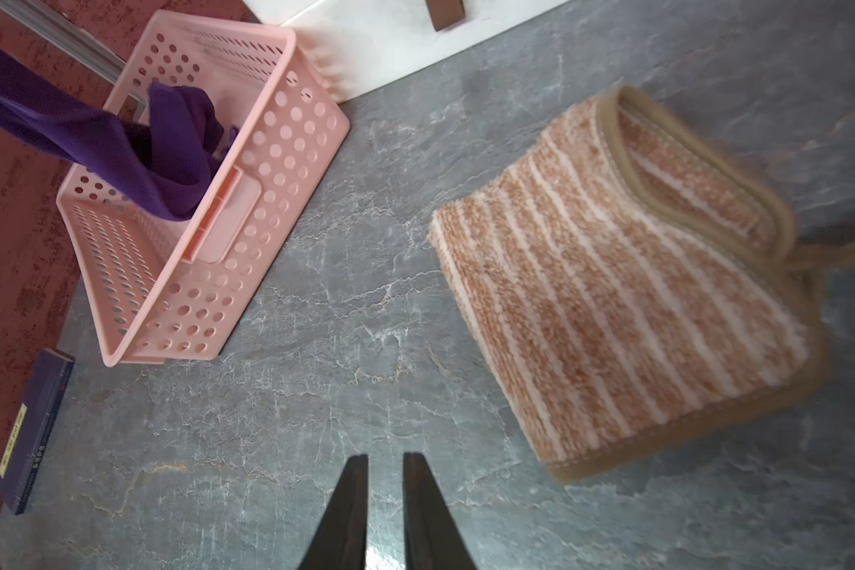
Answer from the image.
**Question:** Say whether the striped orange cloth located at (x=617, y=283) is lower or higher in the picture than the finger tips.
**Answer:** higher

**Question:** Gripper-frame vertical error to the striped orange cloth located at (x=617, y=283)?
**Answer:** 2.5 cm up

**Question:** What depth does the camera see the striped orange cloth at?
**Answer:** 14.6 cm

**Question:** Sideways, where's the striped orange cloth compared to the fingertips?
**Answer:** 10.4 cm right

